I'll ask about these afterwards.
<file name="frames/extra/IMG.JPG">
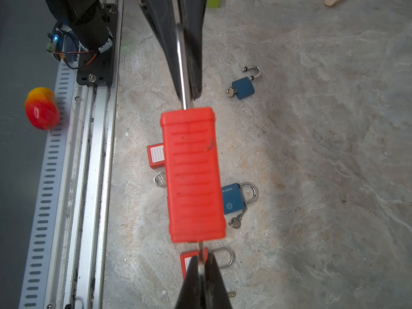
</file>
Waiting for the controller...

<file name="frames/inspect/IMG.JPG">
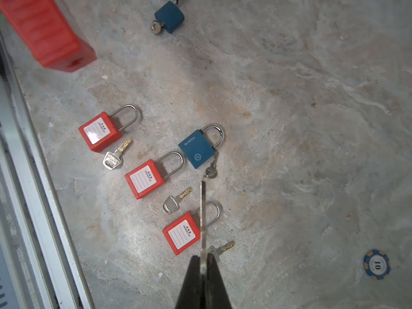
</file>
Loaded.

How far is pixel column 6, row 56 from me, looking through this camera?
28 cm

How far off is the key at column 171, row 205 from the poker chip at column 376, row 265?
33 cm

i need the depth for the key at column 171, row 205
26 cm

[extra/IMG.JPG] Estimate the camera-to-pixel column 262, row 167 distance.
34 cm

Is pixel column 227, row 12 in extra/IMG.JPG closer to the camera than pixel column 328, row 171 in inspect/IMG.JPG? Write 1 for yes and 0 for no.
0

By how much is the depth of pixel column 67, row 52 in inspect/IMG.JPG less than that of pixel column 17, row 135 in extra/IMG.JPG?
25 cm

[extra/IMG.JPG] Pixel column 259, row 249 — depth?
30 cm

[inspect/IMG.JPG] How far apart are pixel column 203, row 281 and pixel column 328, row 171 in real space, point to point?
30 cm

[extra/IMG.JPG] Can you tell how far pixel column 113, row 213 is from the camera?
30 cm

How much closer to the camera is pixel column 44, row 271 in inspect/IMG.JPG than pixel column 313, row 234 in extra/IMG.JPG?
8 cm

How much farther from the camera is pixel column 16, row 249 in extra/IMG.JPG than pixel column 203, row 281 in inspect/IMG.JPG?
20 cm

